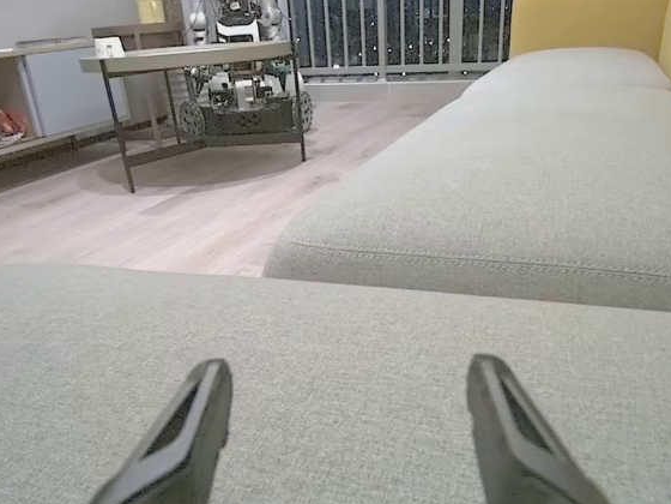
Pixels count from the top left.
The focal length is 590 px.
- the spot at pixel (225, 333) camera range: 35.3 cm
- distance camera to the spot at pixel (174, 87): 284.5 cm
- distance from camera to the spot at pixel (556, 287): 51.7 cm
- camera range to the spot at pixel (580, 277): 51.0 cm
- farther from viewpoint the spot at pixel (18, 387) vs the spot at pixel (100, 115): the spot at pixel (100, 115)
- estimated depth of the spot at pixel (558, 327): 33.0 cm
